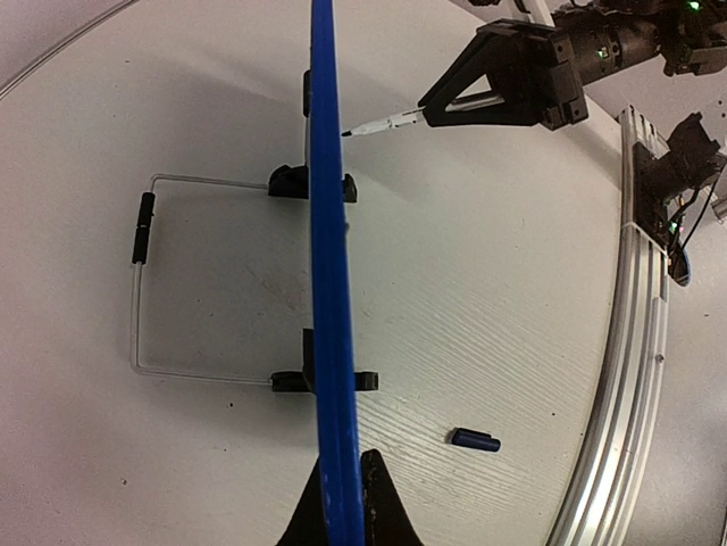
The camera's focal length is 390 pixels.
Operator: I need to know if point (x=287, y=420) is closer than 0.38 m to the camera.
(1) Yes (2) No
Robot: 1
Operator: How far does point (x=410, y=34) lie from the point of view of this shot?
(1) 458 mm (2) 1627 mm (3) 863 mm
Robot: 1
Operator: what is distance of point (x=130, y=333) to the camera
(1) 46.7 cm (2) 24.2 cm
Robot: 2
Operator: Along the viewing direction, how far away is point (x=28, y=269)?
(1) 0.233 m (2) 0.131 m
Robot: 1
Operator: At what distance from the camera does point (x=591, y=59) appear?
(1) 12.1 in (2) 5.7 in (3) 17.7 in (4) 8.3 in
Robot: 4
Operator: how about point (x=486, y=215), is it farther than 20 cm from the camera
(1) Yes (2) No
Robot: 1
